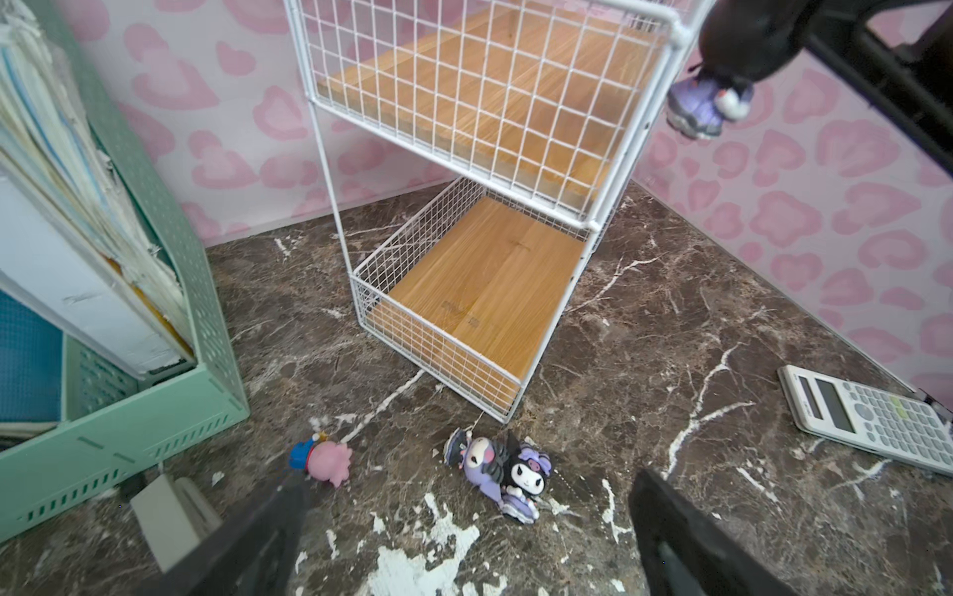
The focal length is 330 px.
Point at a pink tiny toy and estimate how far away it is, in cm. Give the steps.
Location: (322, 458)
Edge pixels: (295, 446), (348, 470)
Size in the image = √((348 − 295)² + (470 − 446)²) = 58 px
Actual size ≈ 5.0 cm
Distance = focal length × actual size / size in the image = 330 × 5.0 / 58 = 28.4 cm
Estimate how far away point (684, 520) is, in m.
0.074
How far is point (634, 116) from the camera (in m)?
0.125
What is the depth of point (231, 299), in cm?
39.8
